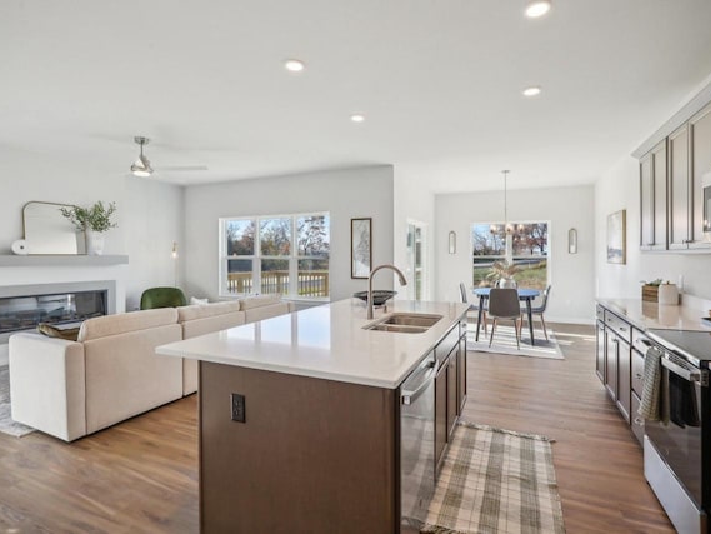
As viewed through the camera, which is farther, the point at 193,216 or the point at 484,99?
the point at 193,216

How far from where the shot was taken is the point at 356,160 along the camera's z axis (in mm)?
5439

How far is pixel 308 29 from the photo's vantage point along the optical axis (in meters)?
2.32

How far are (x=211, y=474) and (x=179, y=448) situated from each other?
1105mm

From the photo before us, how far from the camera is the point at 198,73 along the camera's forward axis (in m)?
2.85

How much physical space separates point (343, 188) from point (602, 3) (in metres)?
4.17

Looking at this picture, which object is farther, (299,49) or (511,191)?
(511,191)

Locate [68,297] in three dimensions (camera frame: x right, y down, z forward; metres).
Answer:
(-3.94, 0.41, 5.42)

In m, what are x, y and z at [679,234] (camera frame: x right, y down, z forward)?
(2.35, -0.24, 2.95)

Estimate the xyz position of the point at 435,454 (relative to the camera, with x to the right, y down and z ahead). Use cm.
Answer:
(42, 98, 211)

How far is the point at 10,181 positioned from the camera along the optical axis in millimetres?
4767

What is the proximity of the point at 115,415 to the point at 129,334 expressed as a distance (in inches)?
24.0

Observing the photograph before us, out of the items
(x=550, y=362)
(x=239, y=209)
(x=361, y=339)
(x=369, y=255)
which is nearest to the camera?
(x=361, y=339)

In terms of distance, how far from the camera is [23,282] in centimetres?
485

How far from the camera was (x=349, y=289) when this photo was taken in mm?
5964

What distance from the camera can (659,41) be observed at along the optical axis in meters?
2.46

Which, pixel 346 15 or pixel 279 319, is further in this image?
pixel 279 319

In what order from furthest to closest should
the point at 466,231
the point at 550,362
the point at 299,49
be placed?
the point at 466,231 > the point at 550,362 > the point at 299,49

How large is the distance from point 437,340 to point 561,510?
3.65 ft

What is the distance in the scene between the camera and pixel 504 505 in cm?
216

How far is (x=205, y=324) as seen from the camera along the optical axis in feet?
12.3

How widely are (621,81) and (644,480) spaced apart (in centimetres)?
273

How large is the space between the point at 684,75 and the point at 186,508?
14.1 feet
